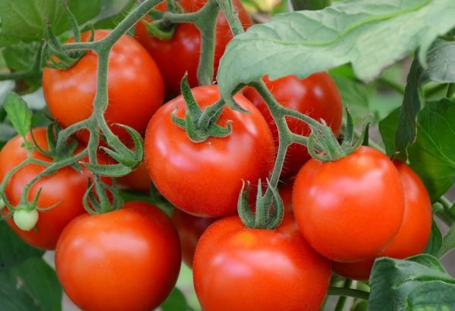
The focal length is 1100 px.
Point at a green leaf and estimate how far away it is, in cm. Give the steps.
Position in the image: (409, 111)
Opposite edges: (400, 160), (417, 58)
Apparent span = √((417 - 400)² + (160 - 58)²) = 103 px
Physical span ≈ 5.7 cm
Depth = focal length · physical span / apparent span = 1100 · 5.7 / 103 = 60.9 cm
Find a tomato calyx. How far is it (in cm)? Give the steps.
Position in the image: (200, 118)
Opposite edges: (180, 82), (220, 137)
Apparent span = √((220 - 180)² + (137 - 82)²) = 68 px
Physical span ≈ 3.5 cm
Depth = focal length · physical span / apparent span = 1100 · 3.5 / 68 = 56.6 cm
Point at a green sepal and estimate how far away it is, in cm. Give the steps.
Position in the image: (108, 169)
Opposite edges: (82, 164), (132, 171)
Apparent span = √((132 - 82)² + (171 - 164)²) = 50 px
Physical span ≈ 2.8 cm
Depth = focal length · physical span / apparent span = 1100 · 2.8 / 50 = 61.6 cm
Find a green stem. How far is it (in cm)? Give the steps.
Position in the image: (348, 293)
Opposite edges: (328, 290), (368, 295)
Apparent span = √((368 - 328)² + (295 - 290)²) = 40 px
Physical span ≈ 2.4 cm
Depth = focal length · physical span / apparent span = 1100 · 2.4 / 40 = 66.0 cm
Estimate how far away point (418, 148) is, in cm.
66.2
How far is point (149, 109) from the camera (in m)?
0.645
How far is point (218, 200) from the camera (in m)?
0.587
